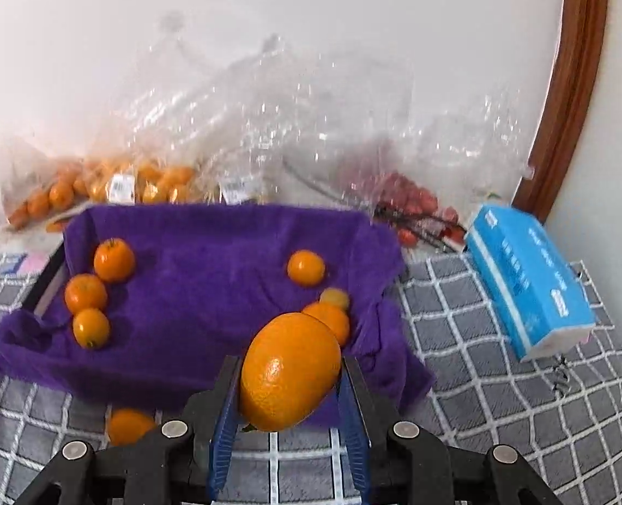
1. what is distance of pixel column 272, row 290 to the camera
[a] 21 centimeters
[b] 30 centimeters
b
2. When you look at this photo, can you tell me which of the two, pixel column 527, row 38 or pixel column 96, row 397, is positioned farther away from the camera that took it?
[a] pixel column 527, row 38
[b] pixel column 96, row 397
a
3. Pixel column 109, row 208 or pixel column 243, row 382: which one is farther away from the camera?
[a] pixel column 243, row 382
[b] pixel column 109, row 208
b
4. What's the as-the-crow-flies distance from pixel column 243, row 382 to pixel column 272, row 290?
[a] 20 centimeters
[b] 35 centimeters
a
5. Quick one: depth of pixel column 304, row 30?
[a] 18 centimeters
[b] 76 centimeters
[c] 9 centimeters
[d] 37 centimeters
d
